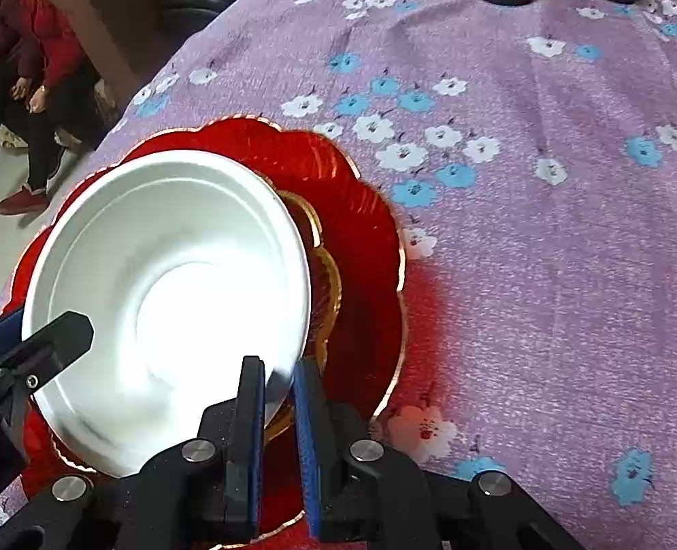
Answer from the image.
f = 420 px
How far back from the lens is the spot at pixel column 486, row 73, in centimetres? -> About 24.1 centimetres.
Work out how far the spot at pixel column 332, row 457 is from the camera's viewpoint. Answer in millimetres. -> I'd estimate 81 millimetres.
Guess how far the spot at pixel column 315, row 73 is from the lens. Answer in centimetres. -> It's 27.3 centimetres away.
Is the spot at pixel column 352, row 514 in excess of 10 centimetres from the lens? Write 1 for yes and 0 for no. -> 0
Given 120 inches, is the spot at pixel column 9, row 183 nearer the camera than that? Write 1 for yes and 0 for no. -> 1
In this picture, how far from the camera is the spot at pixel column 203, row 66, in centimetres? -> Looks like 29.0 centimetres.
